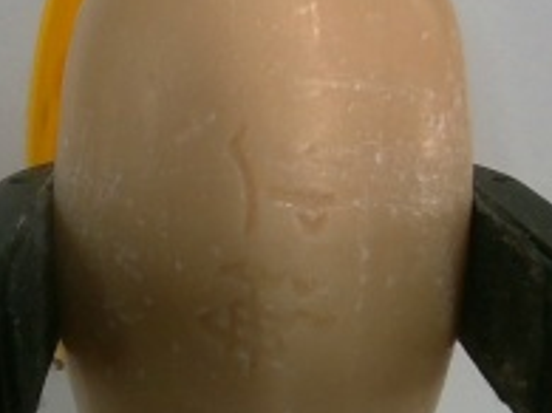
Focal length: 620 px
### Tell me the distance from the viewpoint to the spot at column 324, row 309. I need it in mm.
71 millimetres

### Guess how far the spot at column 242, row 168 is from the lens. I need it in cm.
6.5 centimetres

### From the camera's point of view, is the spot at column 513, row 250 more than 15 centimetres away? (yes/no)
no

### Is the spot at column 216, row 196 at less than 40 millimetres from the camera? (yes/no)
no

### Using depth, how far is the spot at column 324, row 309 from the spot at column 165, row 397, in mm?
22 millimetres

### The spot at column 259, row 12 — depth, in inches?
2.5 inches

